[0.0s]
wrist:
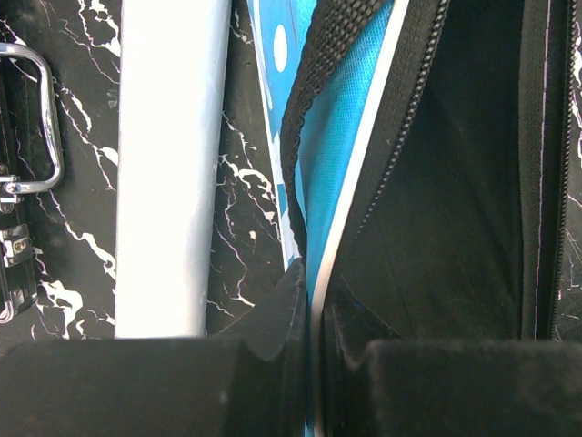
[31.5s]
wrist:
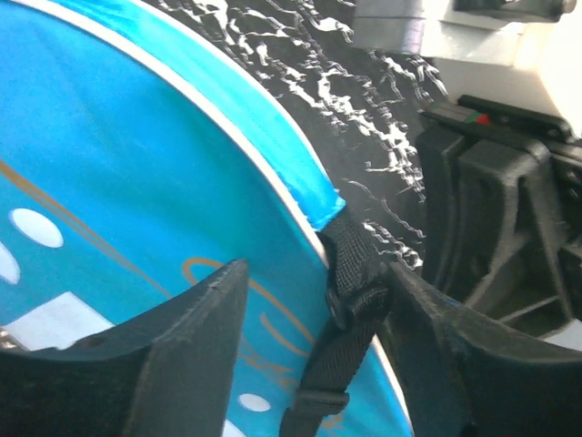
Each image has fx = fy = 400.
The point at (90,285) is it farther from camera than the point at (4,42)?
Yep
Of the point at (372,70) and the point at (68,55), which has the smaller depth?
The point at (68,55)
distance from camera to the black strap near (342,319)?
12.1 cm
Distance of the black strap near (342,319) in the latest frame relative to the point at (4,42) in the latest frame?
13.0 cm
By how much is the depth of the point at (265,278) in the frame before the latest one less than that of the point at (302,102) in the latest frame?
9.0 cm
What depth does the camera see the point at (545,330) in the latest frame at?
16.4 cm
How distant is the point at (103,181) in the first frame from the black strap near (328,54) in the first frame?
27.8 cm
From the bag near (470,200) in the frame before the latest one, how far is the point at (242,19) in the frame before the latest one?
21.2 cm
